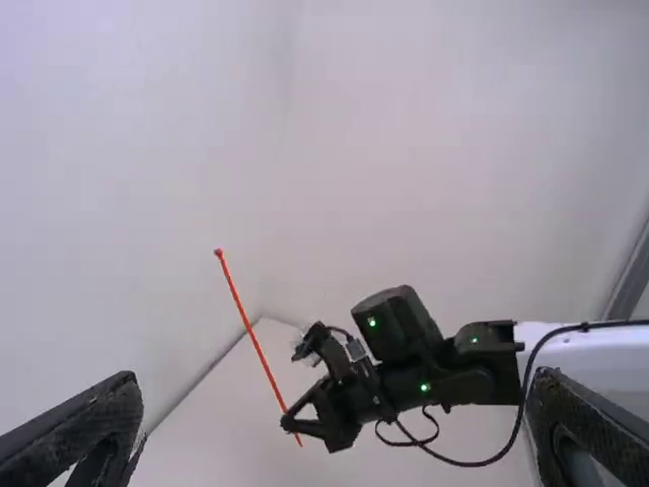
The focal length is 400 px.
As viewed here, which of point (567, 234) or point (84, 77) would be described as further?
point (567, 234)

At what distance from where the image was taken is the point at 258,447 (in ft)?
2.24

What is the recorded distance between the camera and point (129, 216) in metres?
0.52

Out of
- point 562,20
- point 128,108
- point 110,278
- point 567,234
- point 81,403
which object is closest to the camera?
point 81,403

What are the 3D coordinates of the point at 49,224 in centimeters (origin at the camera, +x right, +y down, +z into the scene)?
(-29.8, -2.4, 41.1)

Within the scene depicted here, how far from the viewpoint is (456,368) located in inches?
14.76

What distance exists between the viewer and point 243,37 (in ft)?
2.19

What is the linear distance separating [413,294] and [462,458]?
1.669ft

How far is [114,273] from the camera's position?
521 millimetres

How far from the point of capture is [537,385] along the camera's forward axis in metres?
0.09

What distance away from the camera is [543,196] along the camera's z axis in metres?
0.82

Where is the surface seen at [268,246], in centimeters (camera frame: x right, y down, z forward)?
(-16.5, -0.3, 100.7)

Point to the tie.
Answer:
(254, 340)

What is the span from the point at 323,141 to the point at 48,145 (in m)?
0.60

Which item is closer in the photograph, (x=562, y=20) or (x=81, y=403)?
(x=81, y=403)

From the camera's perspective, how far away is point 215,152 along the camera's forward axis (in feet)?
2.22

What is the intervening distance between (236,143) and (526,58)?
22.69 inches

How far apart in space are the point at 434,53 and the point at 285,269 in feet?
1.99
